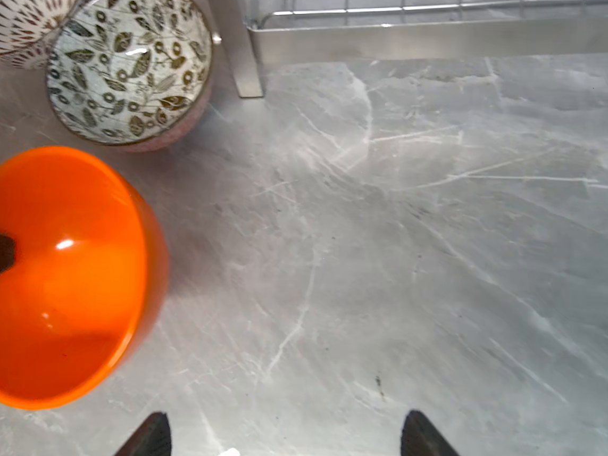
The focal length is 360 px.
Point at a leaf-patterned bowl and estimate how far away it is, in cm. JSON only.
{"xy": [128, 74], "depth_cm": 28.5}
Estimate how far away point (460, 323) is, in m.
0.236
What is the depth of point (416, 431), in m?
0.087
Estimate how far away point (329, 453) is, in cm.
22.7
